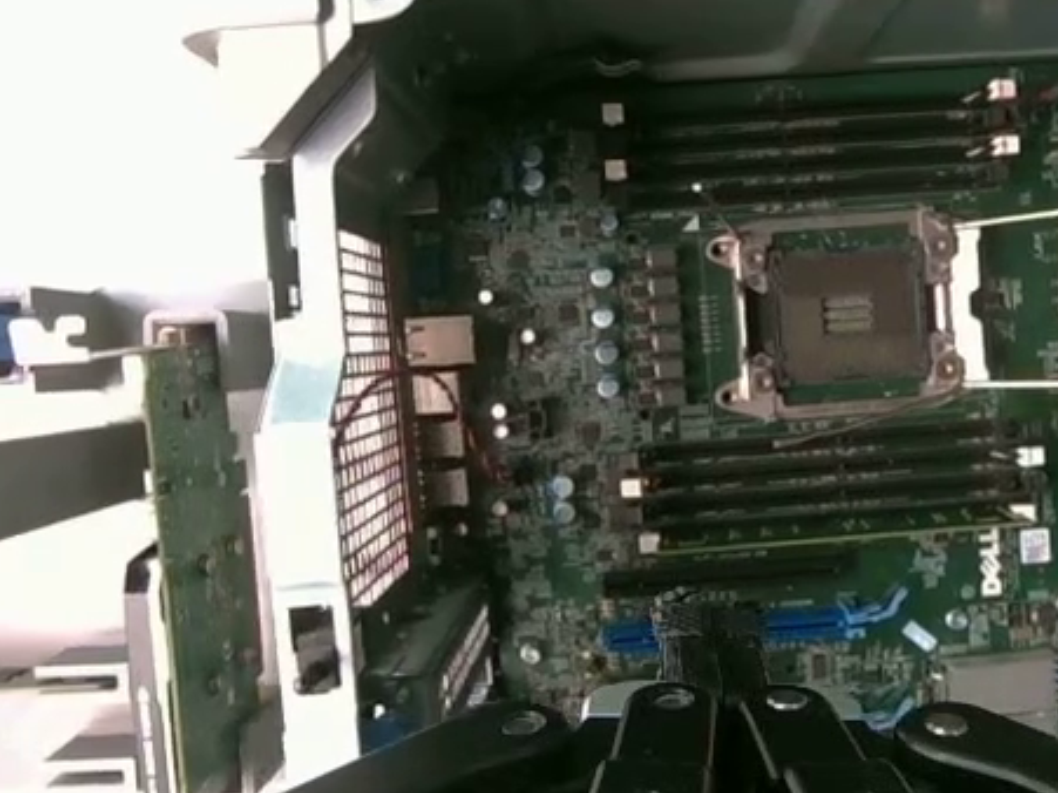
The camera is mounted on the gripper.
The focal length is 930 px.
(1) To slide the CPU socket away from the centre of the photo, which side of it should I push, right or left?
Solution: Left
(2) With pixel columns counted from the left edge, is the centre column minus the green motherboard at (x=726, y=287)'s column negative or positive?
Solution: Negative
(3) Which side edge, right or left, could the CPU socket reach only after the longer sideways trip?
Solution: Left
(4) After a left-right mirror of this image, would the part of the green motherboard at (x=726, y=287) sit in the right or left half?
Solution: Left
